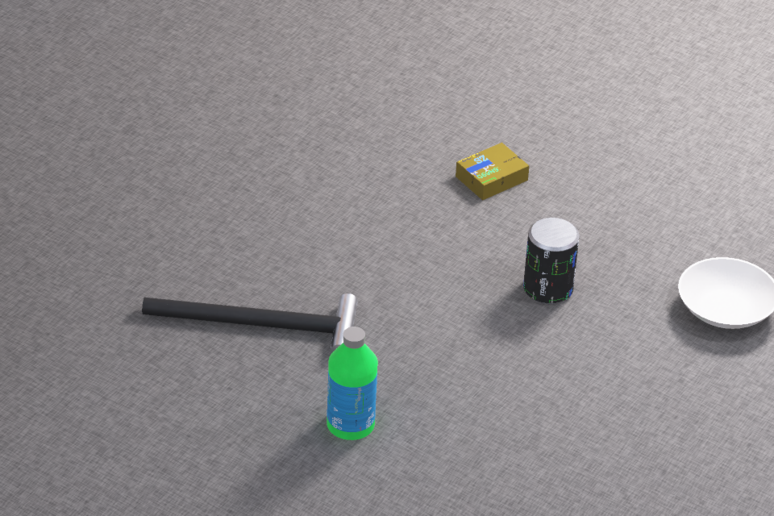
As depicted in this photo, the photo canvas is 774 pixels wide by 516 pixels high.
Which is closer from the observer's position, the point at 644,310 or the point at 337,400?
the point at 337,400

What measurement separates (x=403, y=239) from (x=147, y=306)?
1.368ft

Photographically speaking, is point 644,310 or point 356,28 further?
point 356,28

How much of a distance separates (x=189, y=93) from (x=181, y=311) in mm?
540

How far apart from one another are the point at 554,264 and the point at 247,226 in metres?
0.485

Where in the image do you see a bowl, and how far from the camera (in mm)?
(727,292), 3895 mm

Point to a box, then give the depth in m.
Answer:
(492, 171), 4.046 m

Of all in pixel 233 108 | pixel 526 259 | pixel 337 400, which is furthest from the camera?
pixel 233 108

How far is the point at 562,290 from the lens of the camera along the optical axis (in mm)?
3849

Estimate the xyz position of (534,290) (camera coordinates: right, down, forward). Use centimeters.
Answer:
(21.5, 4.8, 385.5)

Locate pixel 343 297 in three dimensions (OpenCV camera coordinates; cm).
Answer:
(-6.3, 5.7, 382.4)

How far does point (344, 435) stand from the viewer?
363.4 centimetres

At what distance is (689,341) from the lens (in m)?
3.816

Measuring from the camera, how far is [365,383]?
3.575 m

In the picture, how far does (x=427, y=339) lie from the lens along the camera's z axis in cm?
379.8

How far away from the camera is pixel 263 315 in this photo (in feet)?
12.433

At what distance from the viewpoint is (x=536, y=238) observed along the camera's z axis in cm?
380.8

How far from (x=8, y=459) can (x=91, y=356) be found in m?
0.230

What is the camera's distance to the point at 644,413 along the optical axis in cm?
370.0
